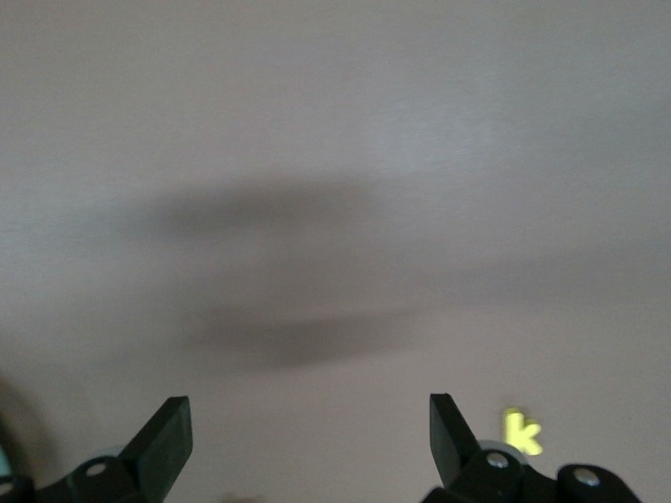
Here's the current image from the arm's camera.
The 3D distance between the spot at (x=230, y=428) and the spot at (x=460, y=191) comes to 22.8 centimetres.
Along the camera's viewing axis, the spot at (x=249, y=367) is 28.0 centimetres out.
The Euclidean distance from the spot at (x=518, y=362) to the spot at (x=102, y=310) measures 28.6 centimetres.
The spot at (x=536, y=77) lies at roughly 24.3 centimetres from the camera.
Measured in 3D, the distance from the spot at (x=536, y=77) to the spot at (x=249, y=367) is 26.2 centimetres.
Compared with the spot at (x=612, y=127), the spot at (x=230, y=428) is farther from the lens by 4.1 centimetres.
